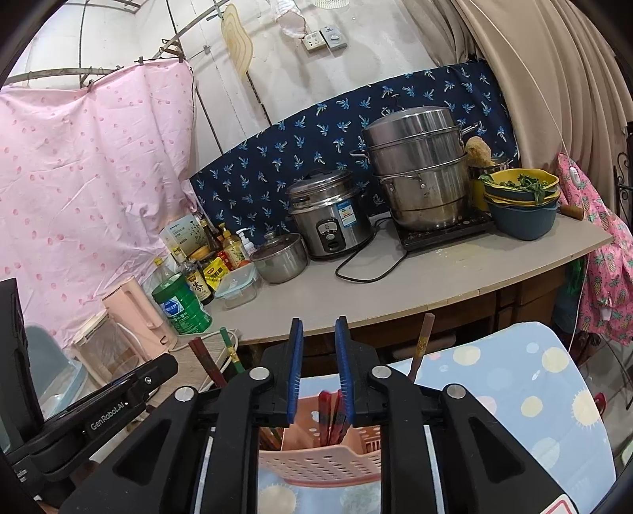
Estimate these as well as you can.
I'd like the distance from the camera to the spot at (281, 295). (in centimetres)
approx. 72.1 cm
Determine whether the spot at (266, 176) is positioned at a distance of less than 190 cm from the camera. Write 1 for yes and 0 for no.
1
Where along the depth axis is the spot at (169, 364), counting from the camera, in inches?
approx. 6.1 in
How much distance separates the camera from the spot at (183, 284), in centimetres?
approx. 65.5 cm
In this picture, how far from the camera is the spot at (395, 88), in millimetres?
approx. 717 mm
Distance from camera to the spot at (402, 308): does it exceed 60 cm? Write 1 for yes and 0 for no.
0
